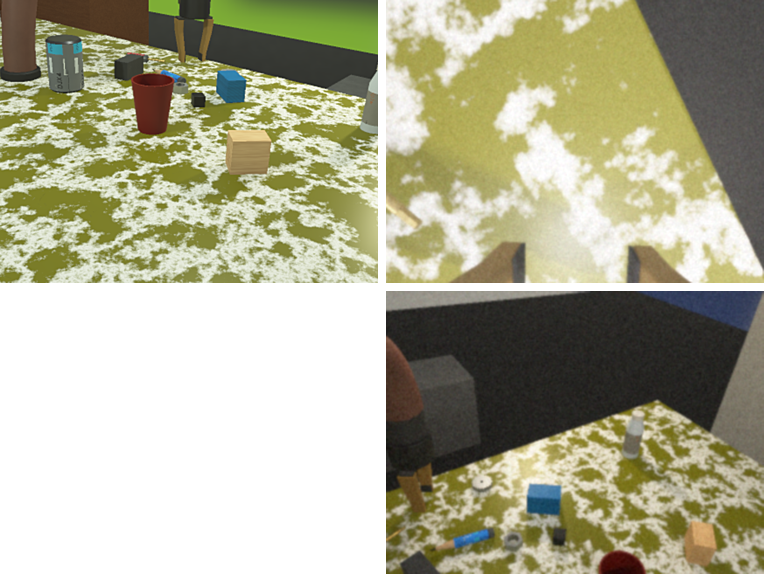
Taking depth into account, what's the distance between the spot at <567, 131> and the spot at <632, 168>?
3 cm
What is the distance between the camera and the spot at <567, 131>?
15 cm
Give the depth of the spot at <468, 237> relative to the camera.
15 cm
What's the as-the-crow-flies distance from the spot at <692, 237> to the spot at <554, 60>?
10 cm
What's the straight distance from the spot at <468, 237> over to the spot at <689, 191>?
11 cm
